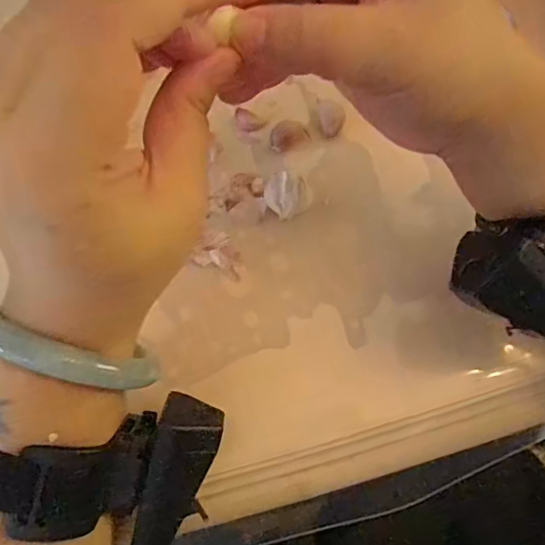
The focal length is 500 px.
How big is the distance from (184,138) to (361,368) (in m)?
0.163

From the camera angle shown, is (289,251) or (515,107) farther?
(289,251)

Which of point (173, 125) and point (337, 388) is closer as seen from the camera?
point (173, 125)

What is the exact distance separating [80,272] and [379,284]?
0.177m

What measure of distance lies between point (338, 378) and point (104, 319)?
0.140 metres

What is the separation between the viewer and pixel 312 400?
0.271 metres

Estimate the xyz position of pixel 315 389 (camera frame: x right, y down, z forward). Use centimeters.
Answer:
(2.4, 6.4, 27.3)

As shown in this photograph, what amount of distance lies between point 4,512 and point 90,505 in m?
0.032

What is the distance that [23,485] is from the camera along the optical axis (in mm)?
186

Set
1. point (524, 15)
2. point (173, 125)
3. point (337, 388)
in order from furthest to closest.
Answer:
point (524, 15) > point (337, 388) > point (173, 125)

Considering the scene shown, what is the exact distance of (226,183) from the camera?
0.307m

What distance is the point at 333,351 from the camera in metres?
0.278

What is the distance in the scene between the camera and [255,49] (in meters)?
0.176

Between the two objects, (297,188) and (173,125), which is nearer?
(173,125)

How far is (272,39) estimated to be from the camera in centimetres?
17.3

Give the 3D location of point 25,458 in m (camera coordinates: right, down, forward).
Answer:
(-0.093, 0.070, 0.187)

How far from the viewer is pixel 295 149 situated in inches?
12.60

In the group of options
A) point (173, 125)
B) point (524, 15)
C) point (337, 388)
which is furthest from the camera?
point (524, 15)

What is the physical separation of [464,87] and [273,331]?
0.158 m

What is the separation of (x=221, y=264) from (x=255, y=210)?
0.133ft

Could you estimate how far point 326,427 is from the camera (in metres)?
0.269

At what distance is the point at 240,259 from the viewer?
0.295 m

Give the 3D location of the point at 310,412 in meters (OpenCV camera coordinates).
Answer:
(0.020, 0.076, 0.270)
